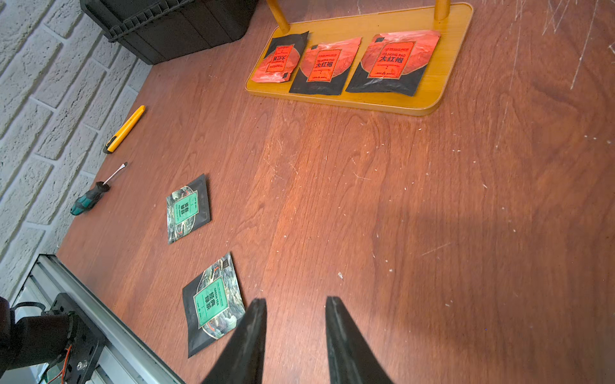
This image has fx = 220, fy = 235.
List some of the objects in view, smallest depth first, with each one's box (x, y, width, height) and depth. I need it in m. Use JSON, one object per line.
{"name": "yellow wooden tray", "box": [245, 3, 228, 113], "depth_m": 0.237}
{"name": "red tea packet", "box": [346, 30, 94, 66], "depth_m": 0.249}
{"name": "green tea packet", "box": [183, 253, 62, 105], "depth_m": 0.261}
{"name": "red tea packet", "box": [289, 37, 72, 58], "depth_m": 0.299}
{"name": "green tea packet", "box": [167, 174, 44, 70], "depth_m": 0.340}
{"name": "red tea packet", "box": [252, 32, 57, 51], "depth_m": 0.347}
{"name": "screwdriver", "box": [70, 162, 58, 54], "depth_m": 0.490}
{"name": "black plastic toolbox", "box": [80, 0, 178, 65], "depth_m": 0.510}
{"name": "yellow utility knife", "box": [103, 106, 42, 48], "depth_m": 0.551}

